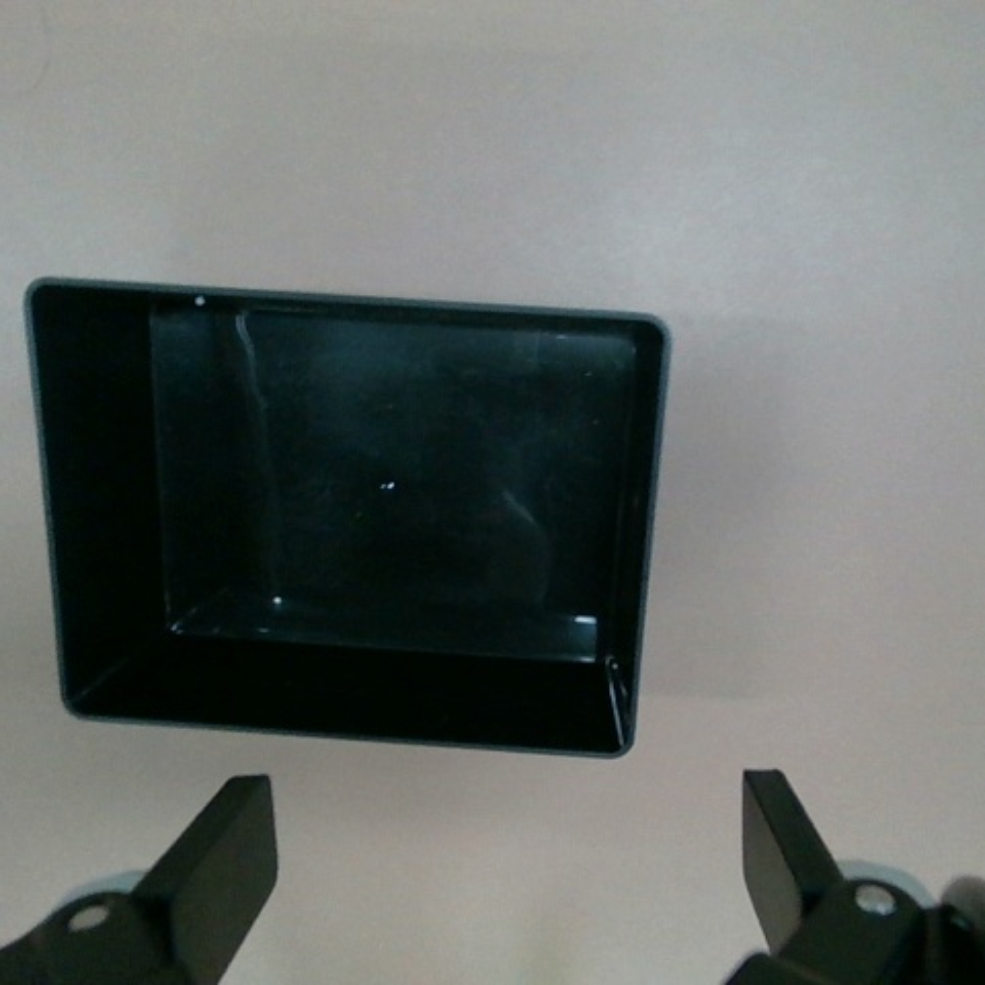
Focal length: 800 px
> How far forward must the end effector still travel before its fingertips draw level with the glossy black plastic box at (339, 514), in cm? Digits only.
35.8
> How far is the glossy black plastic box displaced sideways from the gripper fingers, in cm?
left by 13.0
